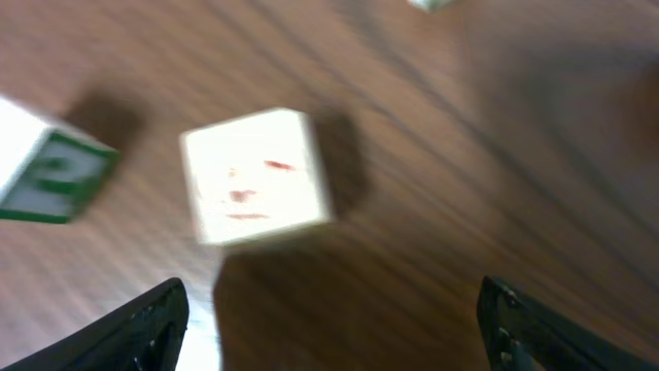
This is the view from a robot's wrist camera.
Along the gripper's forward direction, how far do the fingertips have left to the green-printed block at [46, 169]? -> Close to 2.1 centimeters.
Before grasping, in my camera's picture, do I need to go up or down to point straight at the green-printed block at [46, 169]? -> Move up in the image.
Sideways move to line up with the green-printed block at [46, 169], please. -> 8.5 centimeters left or so.
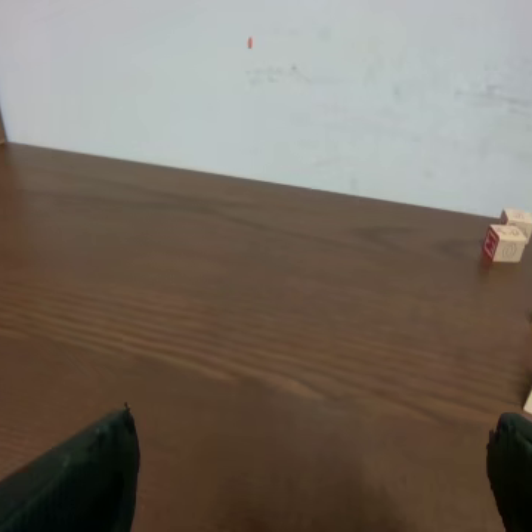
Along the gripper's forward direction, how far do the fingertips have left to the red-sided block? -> Close to 37.7 centimeters.
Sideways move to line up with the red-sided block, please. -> 18.7 centimeters right or so.
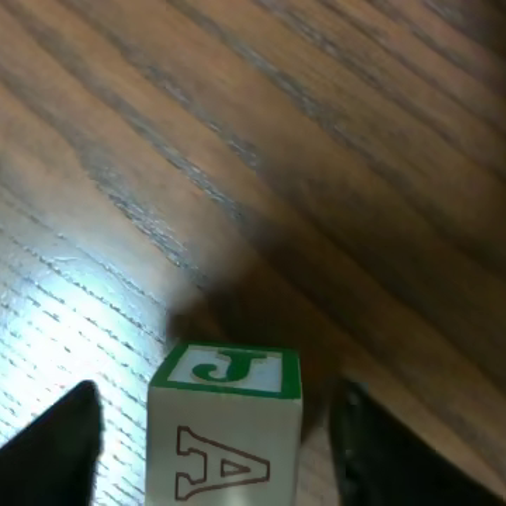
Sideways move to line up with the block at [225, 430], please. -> 0.4 centimeters right or so.
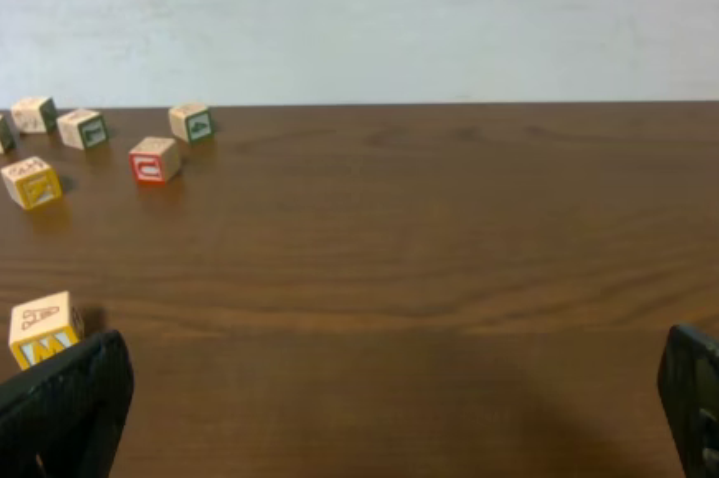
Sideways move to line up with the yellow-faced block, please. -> 18.4 centimeters left or so.
